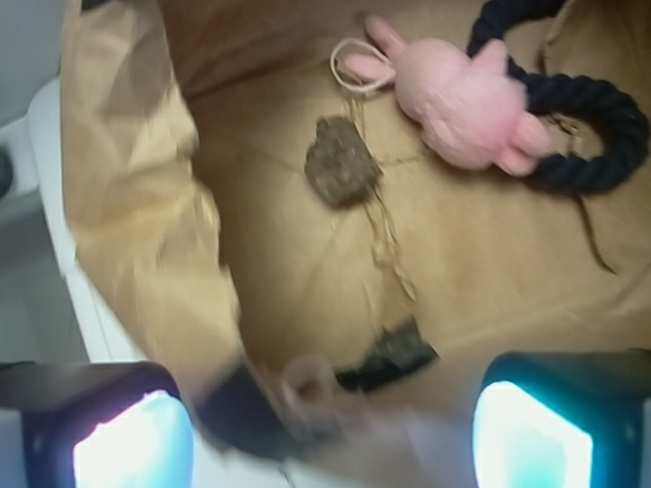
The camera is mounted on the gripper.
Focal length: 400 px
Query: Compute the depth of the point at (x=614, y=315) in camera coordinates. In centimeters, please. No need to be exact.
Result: 19
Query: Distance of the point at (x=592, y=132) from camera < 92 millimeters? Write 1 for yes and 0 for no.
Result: 0
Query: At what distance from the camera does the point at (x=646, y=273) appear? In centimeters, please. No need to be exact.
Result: 19
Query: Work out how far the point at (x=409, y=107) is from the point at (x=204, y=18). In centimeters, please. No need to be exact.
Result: 10
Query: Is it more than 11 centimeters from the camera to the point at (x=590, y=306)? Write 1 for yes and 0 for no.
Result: 1
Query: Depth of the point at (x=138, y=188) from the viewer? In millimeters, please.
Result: 103
